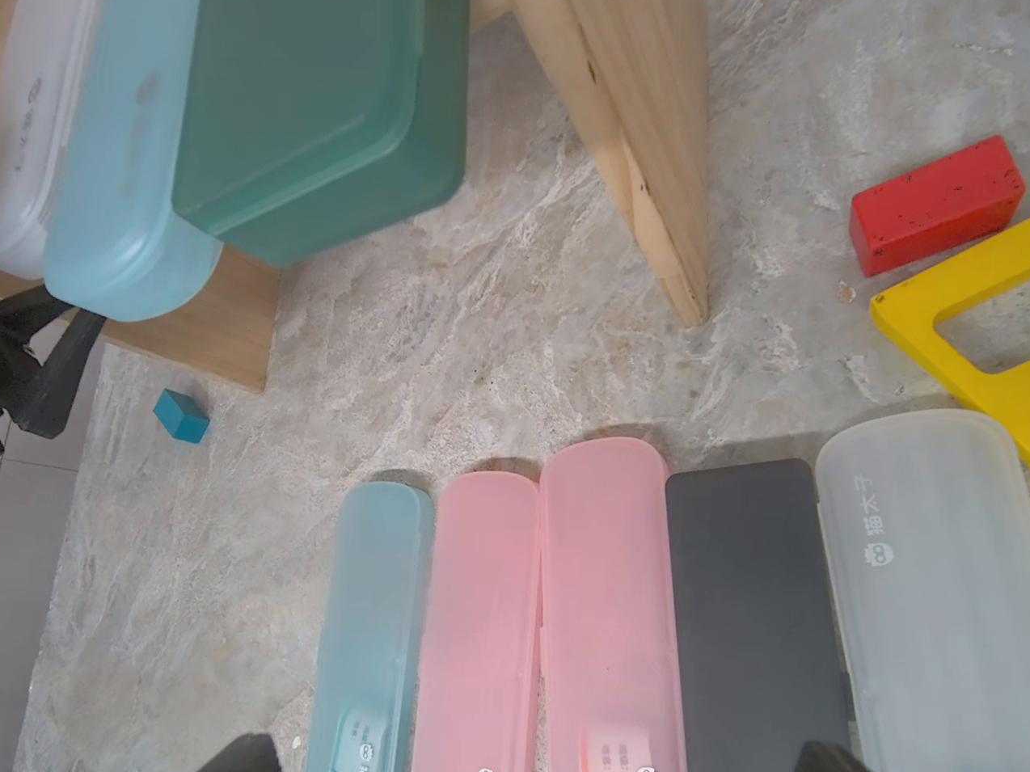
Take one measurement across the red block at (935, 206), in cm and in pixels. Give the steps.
True span ≈ 3.7 cm
Opposite edges: (919, 168), (952, 247)
Span in the image = √((952 − 919)² + (247 − 168)²) = 86 px
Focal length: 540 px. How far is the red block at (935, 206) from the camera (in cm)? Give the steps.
Depth = focal length × true span ÷ span in the image = 540 × 3.7 ÷ 86 = 23.2 cm
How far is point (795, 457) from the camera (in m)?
0.261
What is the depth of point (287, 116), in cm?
11.7
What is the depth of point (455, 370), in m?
0.396
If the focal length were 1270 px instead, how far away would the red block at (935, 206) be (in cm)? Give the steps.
Depth = focal length × true span ÷ span in the image = 1270 × 3.7 ÷ 86 = 54.6 cm
